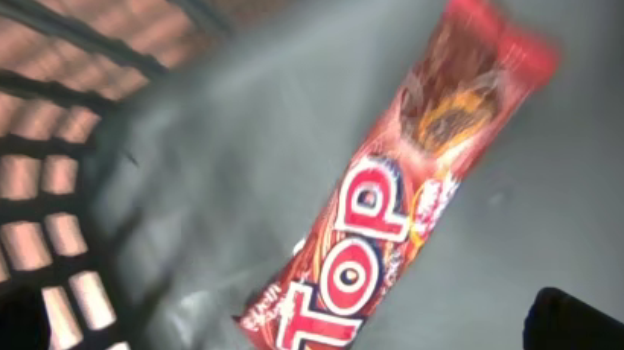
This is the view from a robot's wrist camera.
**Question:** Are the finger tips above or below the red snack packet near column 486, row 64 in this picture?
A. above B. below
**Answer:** B

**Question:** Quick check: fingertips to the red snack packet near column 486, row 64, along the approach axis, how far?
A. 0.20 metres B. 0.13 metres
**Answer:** B

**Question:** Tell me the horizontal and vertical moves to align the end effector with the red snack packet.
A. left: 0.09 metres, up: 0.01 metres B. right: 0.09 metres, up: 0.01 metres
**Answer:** B

